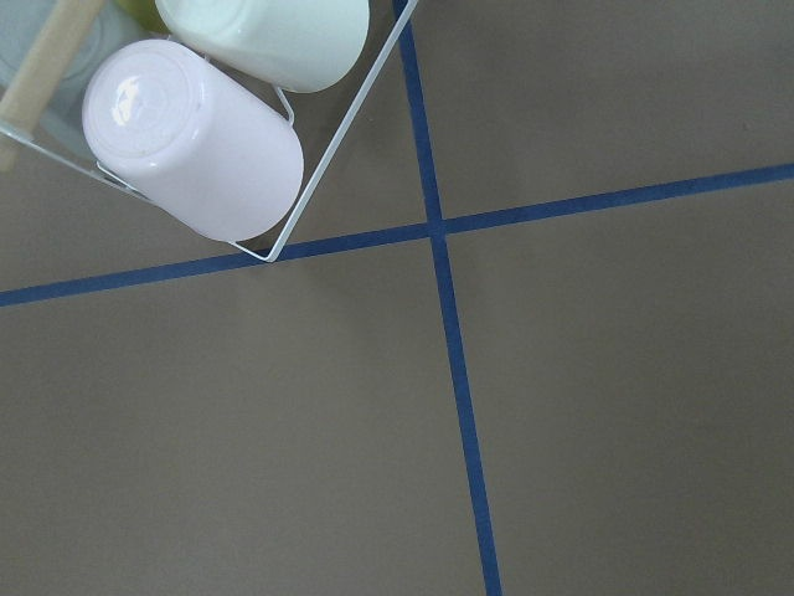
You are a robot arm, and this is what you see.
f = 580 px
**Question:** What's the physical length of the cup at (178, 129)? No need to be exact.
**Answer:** About 4in

